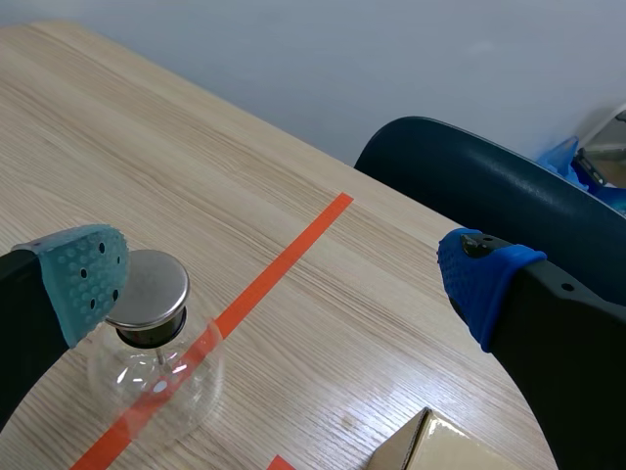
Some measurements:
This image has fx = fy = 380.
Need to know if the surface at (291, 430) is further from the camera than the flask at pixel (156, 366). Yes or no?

yes

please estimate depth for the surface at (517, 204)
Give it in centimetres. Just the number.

52.8

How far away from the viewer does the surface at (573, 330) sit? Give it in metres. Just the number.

0.068

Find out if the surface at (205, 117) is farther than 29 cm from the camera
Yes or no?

yes

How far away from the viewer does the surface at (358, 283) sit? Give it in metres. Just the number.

0.422

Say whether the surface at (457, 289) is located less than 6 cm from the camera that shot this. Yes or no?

no

